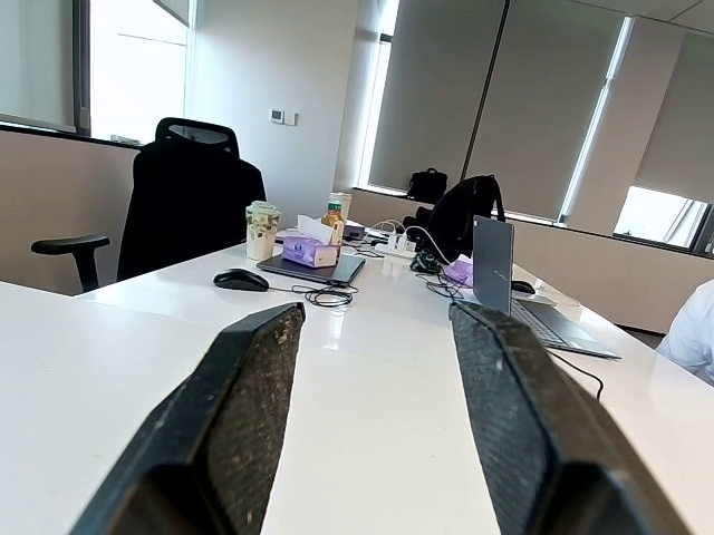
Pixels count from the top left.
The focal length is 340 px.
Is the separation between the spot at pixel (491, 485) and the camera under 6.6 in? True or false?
True.
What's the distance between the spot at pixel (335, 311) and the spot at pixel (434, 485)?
About 16.1 in.
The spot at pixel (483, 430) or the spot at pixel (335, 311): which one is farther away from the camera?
The spot at pixel (335, 311) lies farther out.
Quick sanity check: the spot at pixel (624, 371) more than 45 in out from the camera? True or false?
False.
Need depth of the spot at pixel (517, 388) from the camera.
2.4 in or so.
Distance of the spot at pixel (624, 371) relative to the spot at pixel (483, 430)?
About 30.0 in apart.
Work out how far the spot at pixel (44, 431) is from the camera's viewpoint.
Roughly 11.2 in.
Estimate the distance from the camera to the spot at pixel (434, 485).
I'd estimate 12.3 in.
